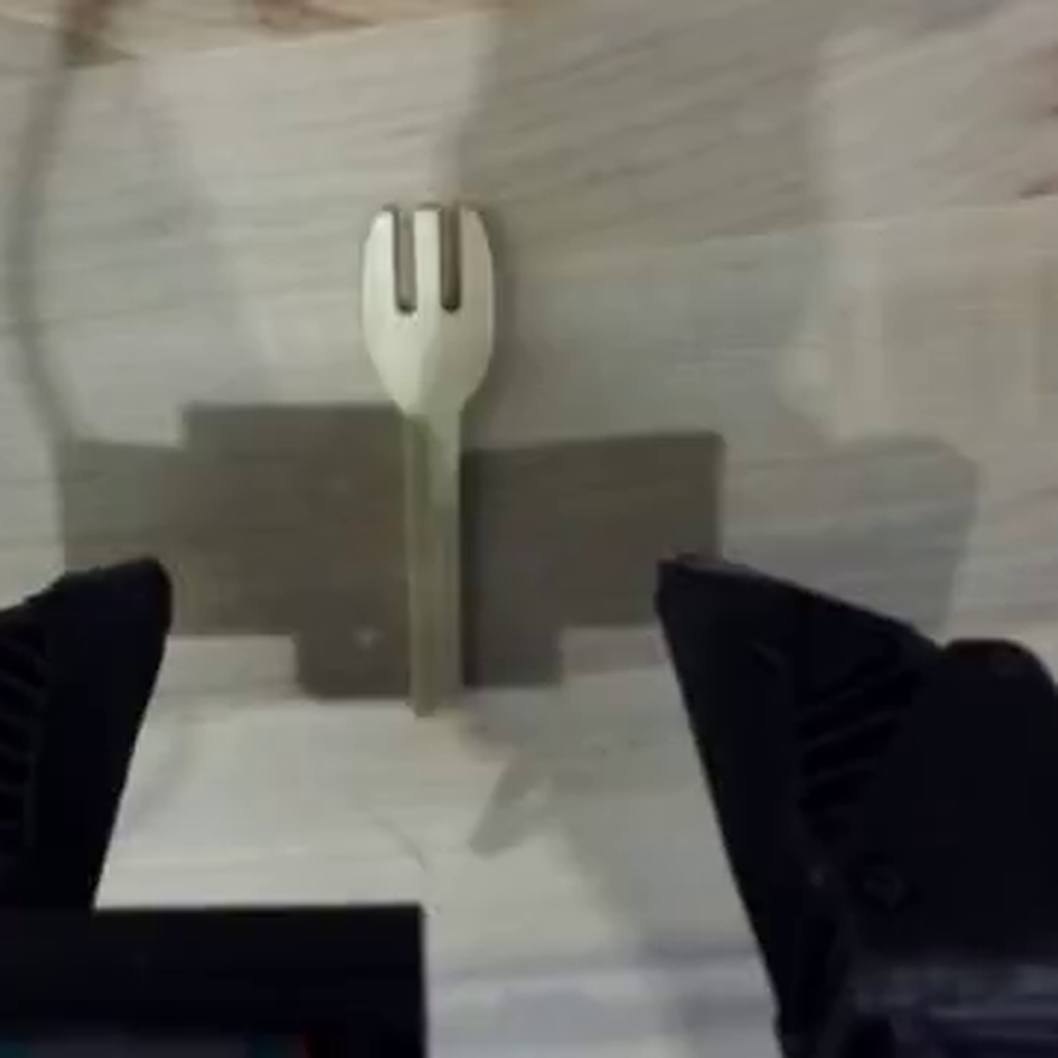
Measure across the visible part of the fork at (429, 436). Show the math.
Physical size ~ 10.8 cm
Opposite edges: (429, 204), (429, 709)
Size in pixels = 709 - 204 = 505 px
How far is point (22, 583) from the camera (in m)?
0.23
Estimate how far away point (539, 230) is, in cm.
20.3
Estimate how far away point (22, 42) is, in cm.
19.4
